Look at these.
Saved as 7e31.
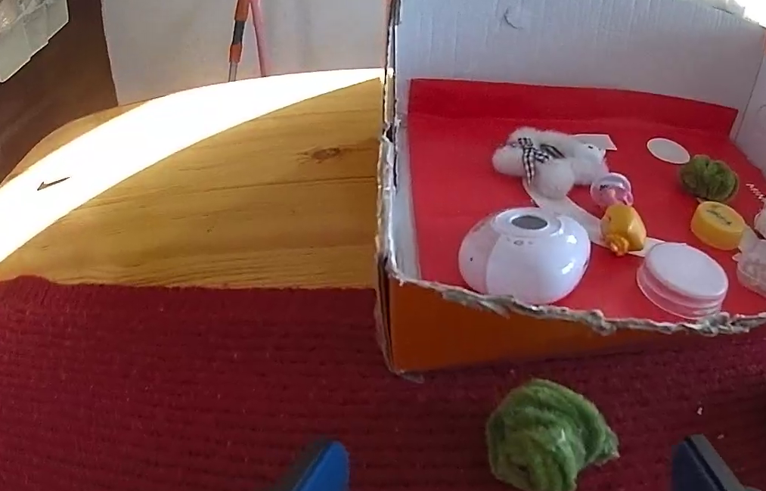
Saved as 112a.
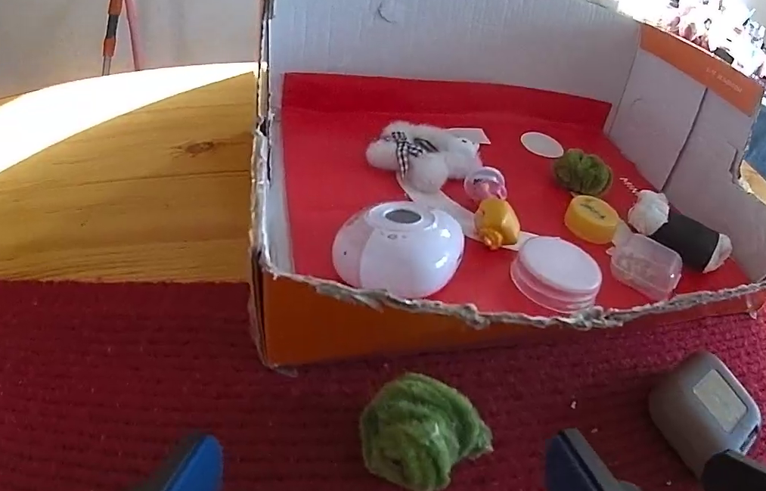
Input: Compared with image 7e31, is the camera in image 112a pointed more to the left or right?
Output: right
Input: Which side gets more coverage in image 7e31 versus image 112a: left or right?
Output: left
